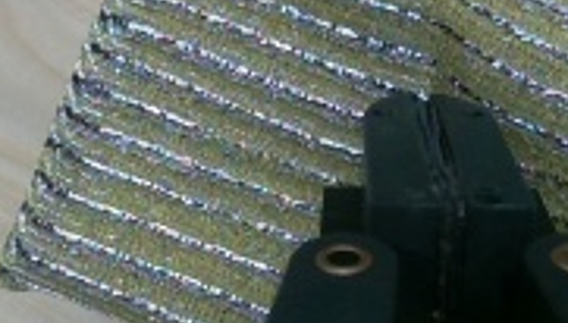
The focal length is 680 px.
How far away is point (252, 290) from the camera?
13.2 cm

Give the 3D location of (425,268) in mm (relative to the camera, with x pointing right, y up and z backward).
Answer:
(17, -12, -80)

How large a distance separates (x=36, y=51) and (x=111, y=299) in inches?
3.95

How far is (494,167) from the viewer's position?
0.275 ft

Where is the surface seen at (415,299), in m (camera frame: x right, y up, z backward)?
(0.016, -0.016, -0.081)

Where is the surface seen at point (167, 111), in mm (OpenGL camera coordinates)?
(-23, 10, -142)

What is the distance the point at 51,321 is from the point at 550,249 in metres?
0.134

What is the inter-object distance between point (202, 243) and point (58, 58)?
0.320 feet

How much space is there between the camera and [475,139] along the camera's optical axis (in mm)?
91

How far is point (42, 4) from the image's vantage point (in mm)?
215

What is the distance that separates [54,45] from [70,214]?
0.084 m

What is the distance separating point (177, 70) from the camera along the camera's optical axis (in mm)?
143

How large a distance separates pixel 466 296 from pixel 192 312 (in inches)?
2.71

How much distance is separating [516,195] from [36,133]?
15.2cm

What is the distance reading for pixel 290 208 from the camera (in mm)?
133

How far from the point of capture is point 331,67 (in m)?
0.138

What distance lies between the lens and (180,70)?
142 millimetres

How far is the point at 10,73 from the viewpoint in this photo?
205 mm
